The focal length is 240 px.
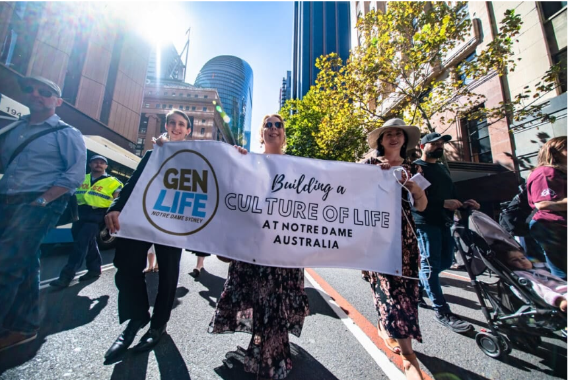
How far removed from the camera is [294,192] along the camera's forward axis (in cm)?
185

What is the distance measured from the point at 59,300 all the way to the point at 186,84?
77365mm

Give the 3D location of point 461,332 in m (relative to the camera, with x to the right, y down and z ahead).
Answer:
(1.76, 1.41, 2.34)

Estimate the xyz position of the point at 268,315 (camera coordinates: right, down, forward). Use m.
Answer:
(-0.11, 0.86, 1.61)

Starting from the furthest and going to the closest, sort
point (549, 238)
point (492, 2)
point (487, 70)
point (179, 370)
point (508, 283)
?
1. point (492, 2)
2. point (487, 70)
3. point (549, 238)
4. point (508, 283)
5. point (179, 370)

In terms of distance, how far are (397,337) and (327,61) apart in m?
11.2

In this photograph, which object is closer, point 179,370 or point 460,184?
point 179,370

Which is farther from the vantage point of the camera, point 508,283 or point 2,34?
point 2,34

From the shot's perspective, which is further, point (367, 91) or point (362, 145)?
point (362, 145)

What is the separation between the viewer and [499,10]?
11.0m

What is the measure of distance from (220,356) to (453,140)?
14894mm

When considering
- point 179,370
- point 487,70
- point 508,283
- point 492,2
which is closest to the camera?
point 179,370

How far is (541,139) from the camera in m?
8.82

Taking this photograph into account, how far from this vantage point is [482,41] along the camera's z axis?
11594mm

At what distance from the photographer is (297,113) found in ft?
65.8

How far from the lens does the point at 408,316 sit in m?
1.74

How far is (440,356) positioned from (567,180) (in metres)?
2.28

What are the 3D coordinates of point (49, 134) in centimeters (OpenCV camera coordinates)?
(-214, -51, 216)

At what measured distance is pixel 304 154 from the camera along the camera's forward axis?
18.1 metres

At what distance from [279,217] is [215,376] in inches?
45.1

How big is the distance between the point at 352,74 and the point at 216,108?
60420 millimetres

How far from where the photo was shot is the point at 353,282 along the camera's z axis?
4.12 m

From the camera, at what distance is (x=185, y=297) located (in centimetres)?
306
